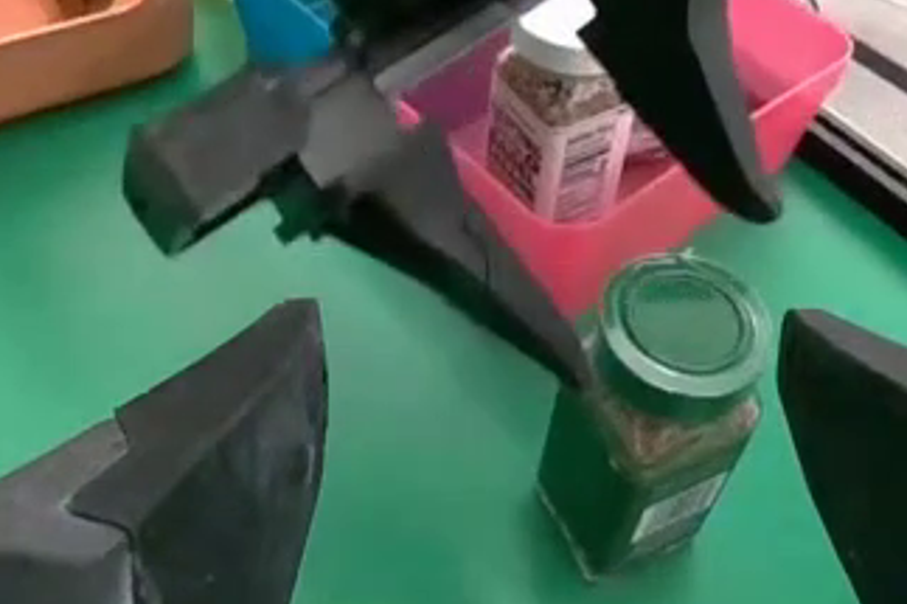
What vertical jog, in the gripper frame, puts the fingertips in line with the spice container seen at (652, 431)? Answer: 3.4 in down.
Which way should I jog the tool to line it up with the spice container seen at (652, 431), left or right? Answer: Right.
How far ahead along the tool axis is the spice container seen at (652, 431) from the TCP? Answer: 4.0 in.
